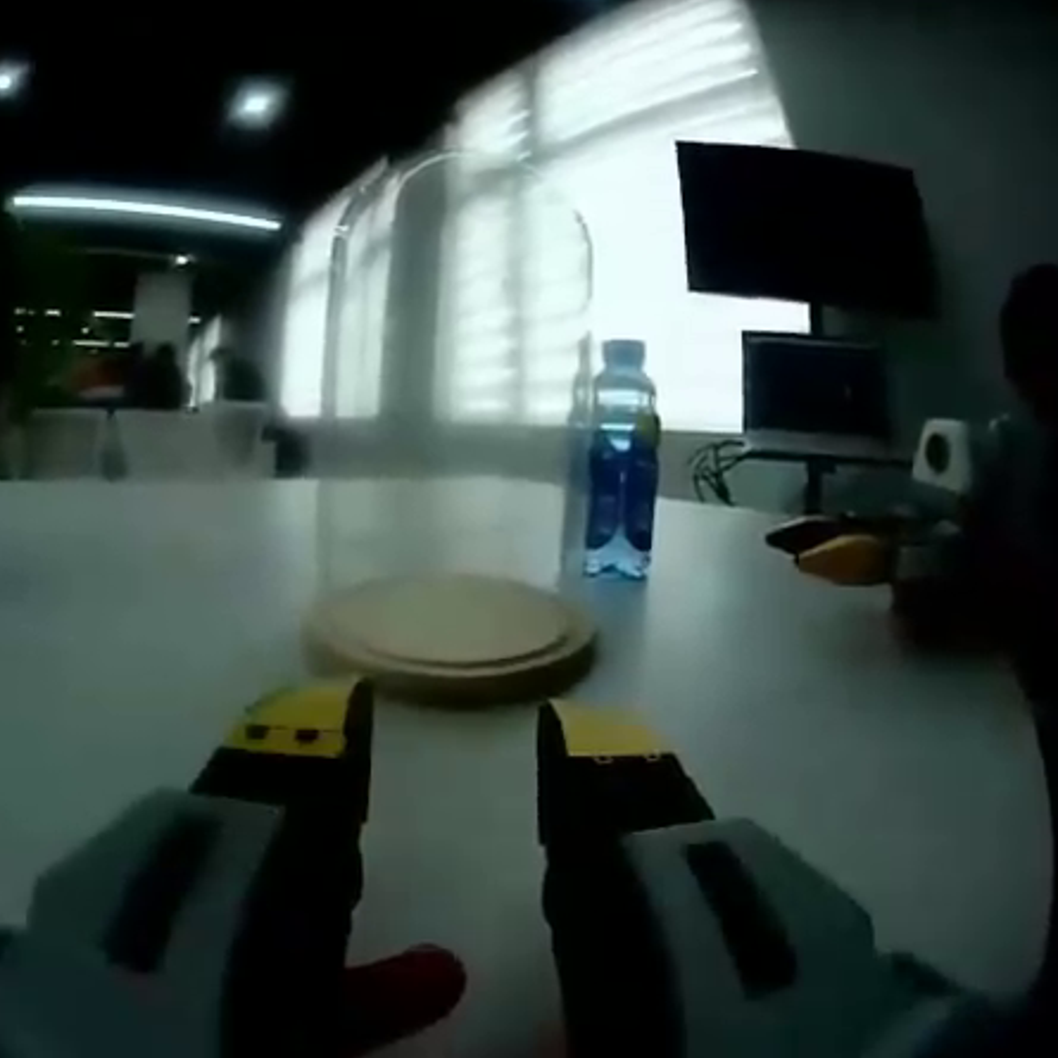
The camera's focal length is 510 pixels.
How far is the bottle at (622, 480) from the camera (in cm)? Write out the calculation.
Actual size ≈ 21.5 cm
Opposite edges: (618, 575), (630, 340)
Size in pixels = √((630 - 618)² + (575 - 340)²) = 235 px
Depth = focal length × actual size / size in pixels = 510 × 21.5 / 235 = 46.7 cm
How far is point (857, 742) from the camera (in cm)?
16.1
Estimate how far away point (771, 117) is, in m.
1.109
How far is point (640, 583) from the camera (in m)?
0.440
